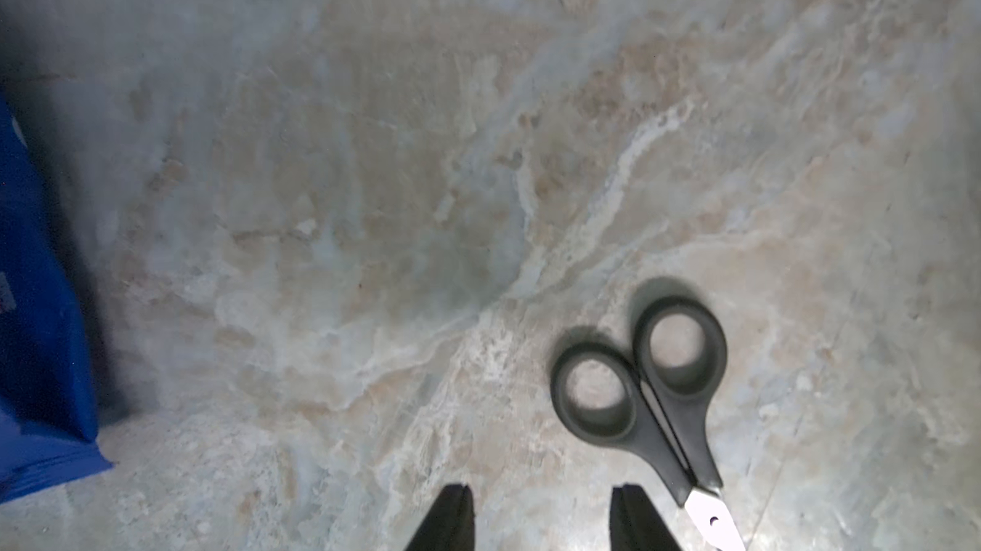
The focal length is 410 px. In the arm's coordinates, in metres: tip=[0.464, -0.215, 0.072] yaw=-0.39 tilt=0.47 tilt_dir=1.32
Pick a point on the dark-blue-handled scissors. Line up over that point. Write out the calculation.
Dark-blue-handled scissors: at (624, 427)
Going straight down, the gripper lands at: (552, 413)
Error right in the picture: about 0.027 m
Error up in the picture: about -0.004 m
Picture right, in the arm's axes = (cos(yaw), sin(yaw)) = (cos(-0.39), sin(-0.39)) = (0.925, -0.380)
Picture up, in the arm's axes = (-sin(yaw), cos(yaw)) = (0.380, 0.925)
Move = error right * picture right + error up * picture up = 0.027 * (0.925, -0.380) + (-0.004) * (0.380, 0.925) = (0.023, -0.014) m
Goal = tip + move = (0.464, -0.215) + (0.023, -0.014) = (0.487, -0.229) m
Length of the move = sqrt(0.023^2 + (-0.014)^2) = 0.027 m
Lined up already (within 0.02 m)? 0.027 >= 0.02, so no
